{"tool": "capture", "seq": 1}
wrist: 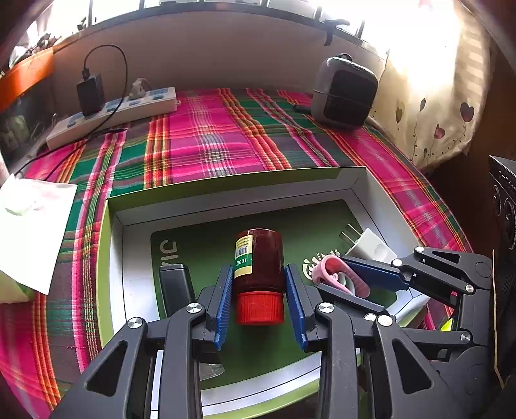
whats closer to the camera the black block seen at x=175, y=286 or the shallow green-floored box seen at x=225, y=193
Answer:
black block
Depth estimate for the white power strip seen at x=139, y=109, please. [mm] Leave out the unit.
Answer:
237
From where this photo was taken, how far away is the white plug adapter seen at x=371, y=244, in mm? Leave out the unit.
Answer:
145
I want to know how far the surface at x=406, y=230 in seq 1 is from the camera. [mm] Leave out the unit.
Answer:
150
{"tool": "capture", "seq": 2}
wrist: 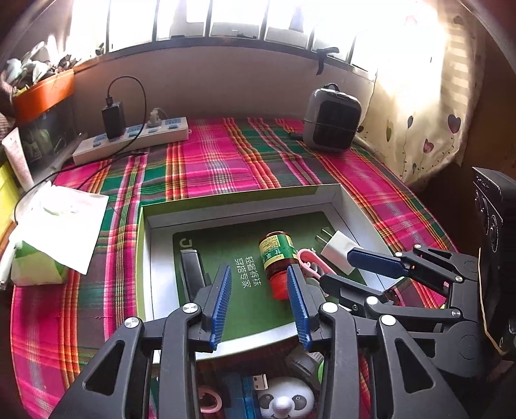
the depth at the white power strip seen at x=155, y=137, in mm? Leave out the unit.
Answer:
321
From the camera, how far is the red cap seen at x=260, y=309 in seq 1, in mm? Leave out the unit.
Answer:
98
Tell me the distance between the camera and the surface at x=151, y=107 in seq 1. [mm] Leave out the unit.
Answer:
246
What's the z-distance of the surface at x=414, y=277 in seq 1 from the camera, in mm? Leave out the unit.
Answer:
103
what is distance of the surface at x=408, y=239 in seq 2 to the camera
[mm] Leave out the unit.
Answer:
250
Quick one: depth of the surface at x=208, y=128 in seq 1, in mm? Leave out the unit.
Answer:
248
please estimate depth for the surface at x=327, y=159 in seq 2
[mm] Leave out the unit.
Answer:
369
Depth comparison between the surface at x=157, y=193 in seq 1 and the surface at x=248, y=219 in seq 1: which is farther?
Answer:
surface at x=248, y=219 in seq 1
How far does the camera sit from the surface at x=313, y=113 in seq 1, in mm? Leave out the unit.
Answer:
313
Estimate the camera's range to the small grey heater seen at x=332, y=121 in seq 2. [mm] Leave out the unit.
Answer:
344
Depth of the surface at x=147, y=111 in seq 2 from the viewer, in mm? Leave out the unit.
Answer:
413
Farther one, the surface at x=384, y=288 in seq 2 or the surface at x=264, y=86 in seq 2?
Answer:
surface at x=264, y=86 in seq 2
